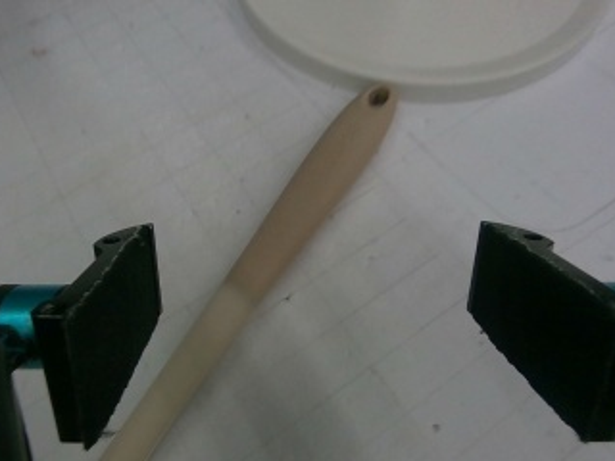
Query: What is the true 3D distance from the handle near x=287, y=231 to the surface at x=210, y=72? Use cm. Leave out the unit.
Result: 10.6
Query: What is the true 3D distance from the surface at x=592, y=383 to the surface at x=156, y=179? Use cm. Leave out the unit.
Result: 17.1
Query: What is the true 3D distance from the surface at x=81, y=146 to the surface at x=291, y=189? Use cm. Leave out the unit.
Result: 10.8
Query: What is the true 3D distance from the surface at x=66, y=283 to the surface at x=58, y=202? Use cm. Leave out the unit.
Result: 4.1
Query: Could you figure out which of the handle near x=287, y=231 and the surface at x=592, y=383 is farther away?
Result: handle near x=287, y=231
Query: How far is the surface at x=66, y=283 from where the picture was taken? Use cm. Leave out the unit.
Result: 16.6
